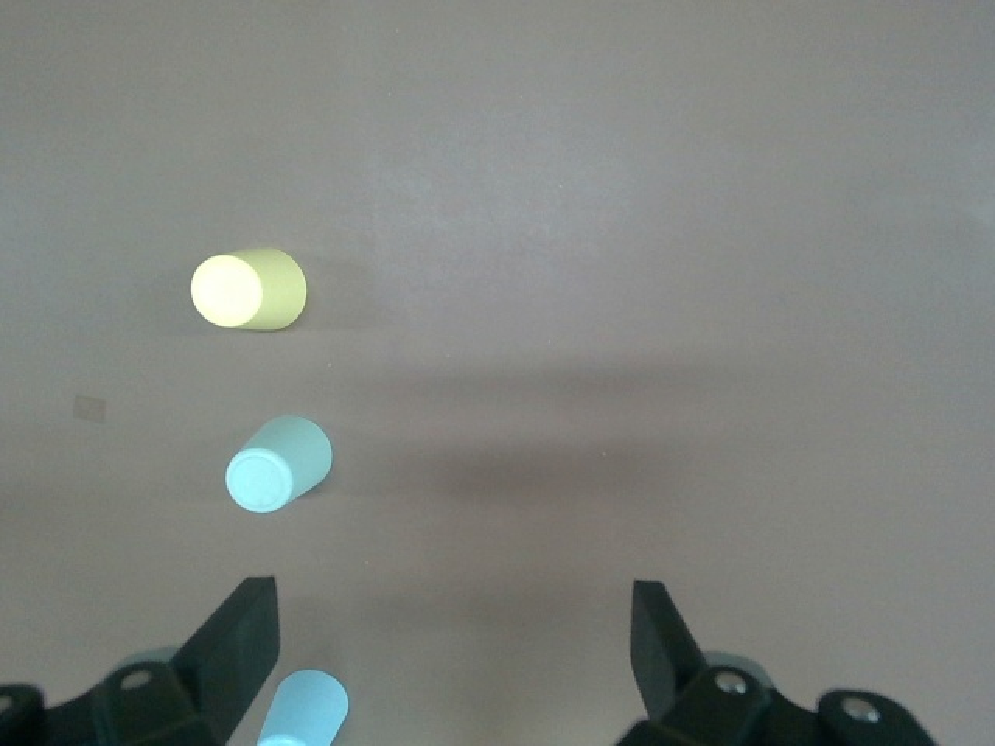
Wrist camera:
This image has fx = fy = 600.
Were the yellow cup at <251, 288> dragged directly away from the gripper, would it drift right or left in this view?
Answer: left
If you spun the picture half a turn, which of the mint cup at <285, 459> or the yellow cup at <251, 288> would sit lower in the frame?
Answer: the yellow cup
